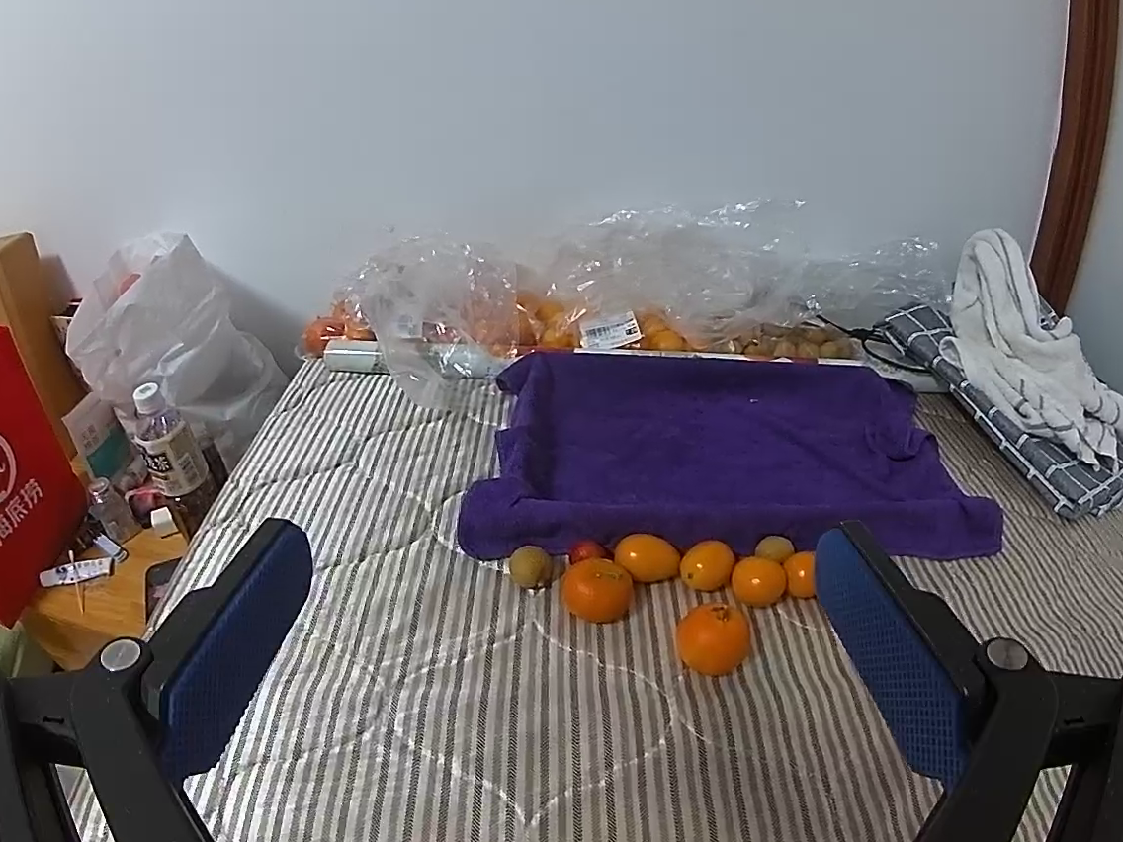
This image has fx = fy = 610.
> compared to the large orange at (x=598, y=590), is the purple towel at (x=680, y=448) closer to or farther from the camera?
farther
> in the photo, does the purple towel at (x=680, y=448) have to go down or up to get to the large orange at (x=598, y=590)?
down
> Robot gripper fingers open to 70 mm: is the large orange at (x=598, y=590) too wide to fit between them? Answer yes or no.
no
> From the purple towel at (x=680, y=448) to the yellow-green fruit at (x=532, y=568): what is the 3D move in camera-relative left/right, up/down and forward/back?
113 mm to the left; 53 mm down; 130 mm back
